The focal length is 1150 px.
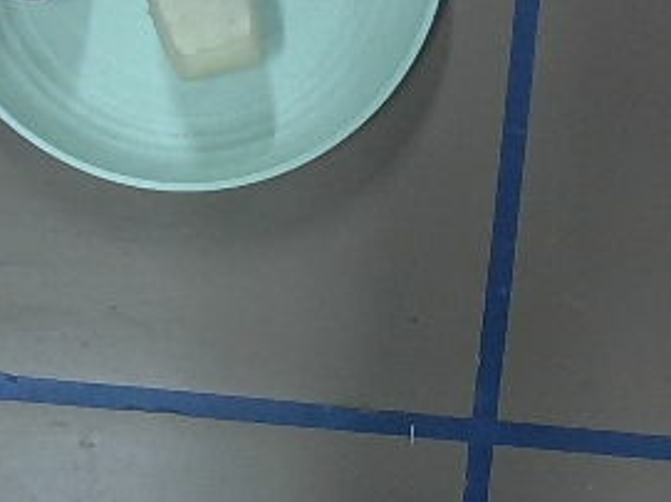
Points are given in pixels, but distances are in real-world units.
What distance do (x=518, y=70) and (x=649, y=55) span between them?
0.176ft

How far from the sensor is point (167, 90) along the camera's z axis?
0.46 m

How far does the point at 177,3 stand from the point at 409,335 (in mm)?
158

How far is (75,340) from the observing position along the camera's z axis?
1.496 feet

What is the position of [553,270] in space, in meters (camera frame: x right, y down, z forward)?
(0.088, 0.008, 0.468)

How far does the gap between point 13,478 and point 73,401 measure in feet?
0.13

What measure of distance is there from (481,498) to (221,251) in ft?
0.48

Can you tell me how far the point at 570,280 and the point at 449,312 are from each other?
0.168 ft

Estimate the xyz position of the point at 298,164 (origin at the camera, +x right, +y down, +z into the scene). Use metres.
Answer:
(-0.014, -0.033, 0.436)

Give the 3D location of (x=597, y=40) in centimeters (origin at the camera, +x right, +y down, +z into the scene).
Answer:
(10.5, -8.4, 47.1)

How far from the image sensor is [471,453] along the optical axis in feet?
1.53

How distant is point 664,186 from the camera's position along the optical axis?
472mm

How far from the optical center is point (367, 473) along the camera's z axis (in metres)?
0.46

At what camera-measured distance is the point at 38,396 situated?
455mm

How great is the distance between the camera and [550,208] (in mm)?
469

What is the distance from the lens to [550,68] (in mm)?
470

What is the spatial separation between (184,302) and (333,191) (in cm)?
7.5

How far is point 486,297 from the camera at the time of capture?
1.531 feet
